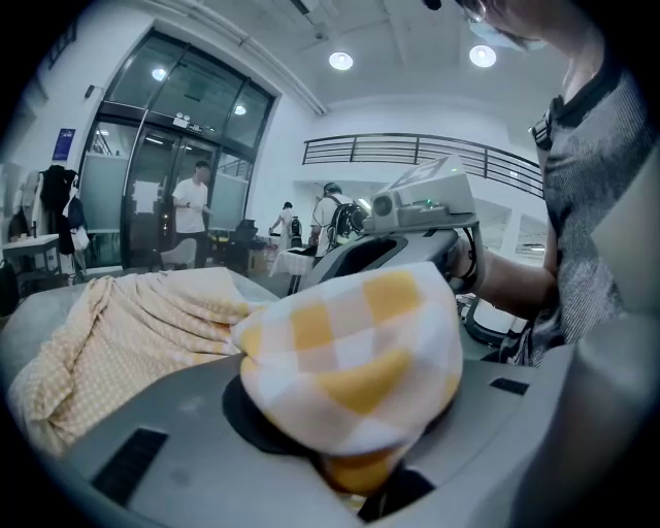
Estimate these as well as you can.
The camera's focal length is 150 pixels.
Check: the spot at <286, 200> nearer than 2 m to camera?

No.

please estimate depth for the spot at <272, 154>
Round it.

3.2 m.

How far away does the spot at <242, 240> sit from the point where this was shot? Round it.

2.5 m.

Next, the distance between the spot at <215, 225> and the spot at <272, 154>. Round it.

2.2 m.

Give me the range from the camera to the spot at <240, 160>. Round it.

2.9 m.

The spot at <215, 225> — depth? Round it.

2.9 m.

